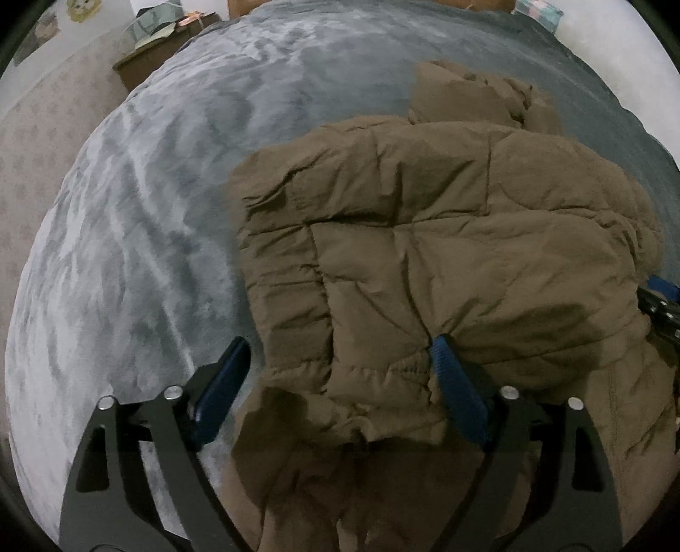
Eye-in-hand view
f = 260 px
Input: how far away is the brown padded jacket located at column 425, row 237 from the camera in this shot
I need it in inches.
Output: 4.4 in.
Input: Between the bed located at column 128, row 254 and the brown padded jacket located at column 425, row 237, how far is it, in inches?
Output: 9.2 in.
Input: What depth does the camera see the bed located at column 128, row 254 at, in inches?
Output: 7.0 in.
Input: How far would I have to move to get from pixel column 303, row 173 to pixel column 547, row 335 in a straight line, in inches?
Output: 4.9 in.
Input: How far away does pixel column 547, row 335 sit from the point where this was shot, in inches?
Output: 3.1 in.
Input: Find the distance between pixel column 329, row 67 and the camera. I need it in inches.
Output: 11.4 in.
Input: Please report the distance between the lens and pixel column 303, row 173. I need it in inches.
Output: 4.3 in.
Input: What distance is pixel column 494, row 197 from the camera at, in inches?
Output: 3.9 in.
